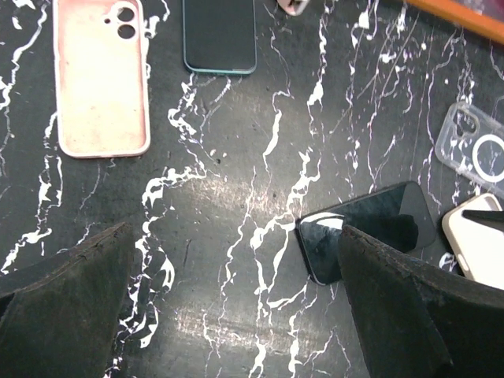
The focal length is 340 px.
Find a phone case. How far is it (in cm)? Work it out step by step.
Location: (99, 58)
Edges: (56, 80), (145, 75)
Size in pixels = sqrt((145 - 56)^2 + (80 - 75)^2) = 89 px
True size ≈ 7.7 cm
Depth = focal length * true size / size in pixels = 340 * 7.7 / 89 = 29.4 cm
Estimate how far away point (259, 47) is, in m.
0.346
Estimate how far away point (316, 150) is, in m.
0.349
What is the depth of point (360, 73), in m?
0.370
